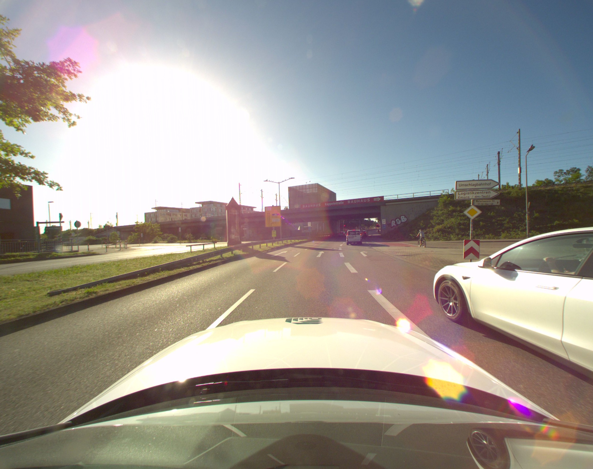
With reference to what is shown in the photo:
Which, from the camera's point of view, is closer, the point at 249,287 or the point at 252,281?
the point at 249,287

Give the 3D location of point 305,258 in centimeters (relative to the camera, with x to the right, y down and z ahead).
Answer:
(35, 164, 1482)

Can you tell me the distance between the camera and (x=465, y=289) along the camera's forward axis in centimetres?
348

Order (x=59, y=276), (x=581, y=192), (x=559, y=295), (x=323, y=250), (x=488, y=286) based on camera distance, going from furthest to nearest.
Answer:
(x=581, y=192) → (x=323, y=250) → (x=59, y=276) → (x=488, y=286) → (x=559, y=295)

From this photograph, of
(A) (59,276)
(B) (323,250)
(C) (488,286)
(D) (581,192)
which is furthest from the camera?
(D) (581,192)

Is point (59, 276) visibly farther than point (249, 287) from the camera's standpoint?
Yes

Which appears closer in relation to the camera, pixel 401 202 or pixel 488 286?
pixel 488 286

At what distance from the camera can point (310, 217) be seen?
168ft

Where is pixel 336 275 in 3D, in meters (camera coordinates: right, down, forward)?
(1.37, 1.58, 8.46)

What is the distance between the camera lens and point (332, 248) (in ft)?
79.5

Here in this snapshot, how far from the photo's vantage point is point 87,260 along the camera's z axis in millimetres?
14781

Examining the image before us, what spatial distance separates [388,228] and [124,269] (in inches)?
1568

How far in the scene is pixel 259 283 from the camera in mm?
7180

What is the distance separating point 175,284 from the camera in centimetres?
704

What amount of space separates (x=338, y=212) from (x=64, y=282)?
145 feet

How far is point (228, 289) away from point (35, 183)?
5792mm

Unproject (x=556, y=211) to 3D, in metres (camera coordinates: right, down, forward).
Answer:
(30.16, -2.48, 26.14)

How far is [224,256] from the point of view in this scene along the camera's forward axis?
14725mm

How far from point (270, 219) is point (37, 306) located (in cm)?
2849

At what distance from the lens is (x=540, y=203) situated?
28.1 meters

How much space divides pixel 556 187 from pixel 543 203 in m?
5.00

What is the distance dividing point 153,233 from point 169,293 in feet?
237

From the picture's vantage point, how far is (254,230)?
207 ft
